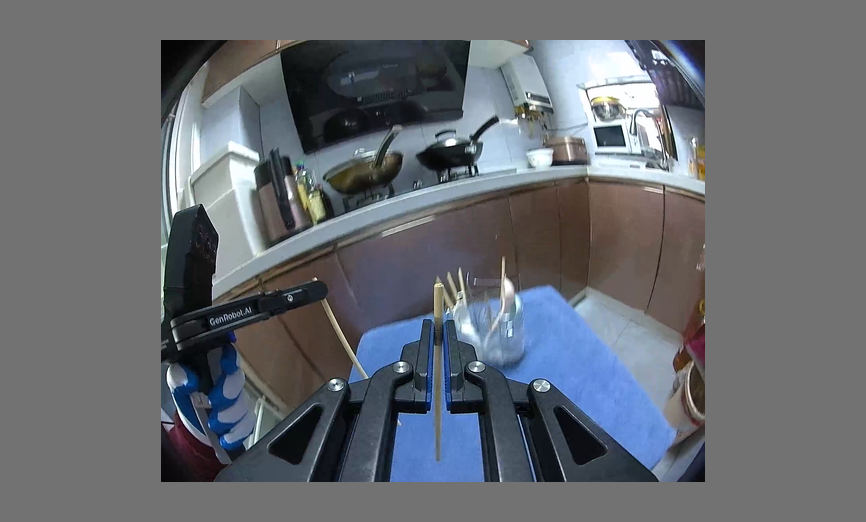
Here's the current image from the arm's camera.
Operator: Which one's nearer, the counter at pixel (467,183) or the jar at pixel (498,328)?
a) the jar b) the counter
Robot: a
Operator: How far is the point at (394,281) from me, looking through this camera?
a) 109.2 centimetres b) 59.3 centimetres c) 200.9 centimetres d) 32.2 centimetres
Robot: b
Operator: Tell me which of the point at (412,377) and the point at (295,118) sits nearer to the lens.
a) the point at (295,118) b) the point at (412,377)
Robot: b
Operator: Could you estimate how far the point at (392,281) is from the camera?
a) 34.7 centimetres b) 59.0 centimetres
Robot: b
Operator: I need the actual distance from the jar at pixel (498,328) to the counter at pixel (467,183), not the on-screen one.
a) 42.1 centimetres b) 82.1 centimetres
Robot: a
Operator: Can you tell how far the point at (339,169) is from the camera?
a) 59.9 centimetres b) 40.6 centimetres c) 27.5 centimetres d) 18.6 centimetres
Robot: a
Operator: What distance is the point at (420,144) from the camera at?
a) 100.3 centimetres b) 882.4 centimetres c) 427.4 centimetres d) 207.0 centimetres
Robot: a
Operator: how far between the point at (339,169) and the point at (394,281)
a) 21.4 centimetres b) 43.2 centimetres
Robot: b
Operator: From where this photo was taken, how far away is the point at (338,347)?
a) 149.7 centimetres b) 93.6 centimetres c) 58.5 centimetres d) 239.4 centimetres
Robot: c
